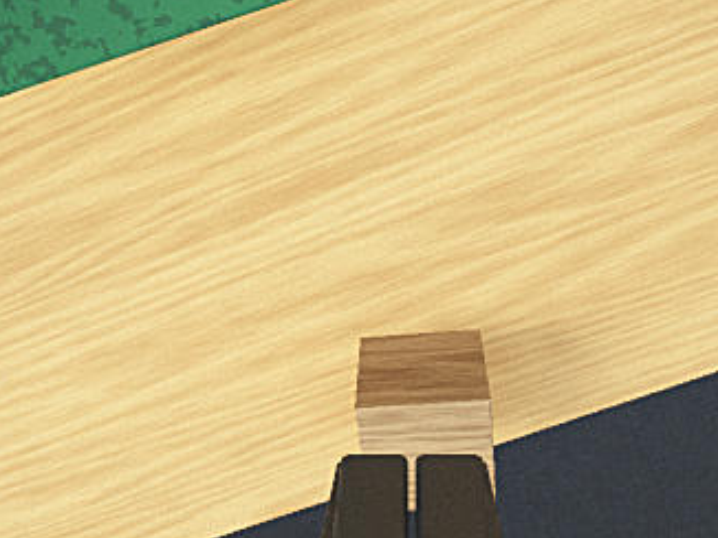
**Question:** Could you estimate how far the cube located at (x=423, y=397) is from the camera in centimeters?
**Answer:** 24.7 cm

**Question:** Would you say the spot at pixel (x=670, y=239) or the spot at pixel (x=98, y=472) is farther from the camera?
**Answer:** the spot at pixel (x=98, y=472)

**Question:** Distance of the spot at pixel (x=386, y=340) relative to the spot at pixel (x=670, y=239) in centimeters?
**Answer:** 9.1 cm

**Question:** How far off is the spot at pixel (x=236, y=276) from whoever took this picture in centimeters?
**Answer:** 27.1 cm

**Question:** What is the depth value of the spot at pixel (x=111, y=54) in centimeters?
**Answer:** 20.0 cm

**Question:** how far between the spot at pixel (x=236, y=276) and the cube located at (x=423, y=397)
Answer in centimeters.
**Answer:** 6.9 cm

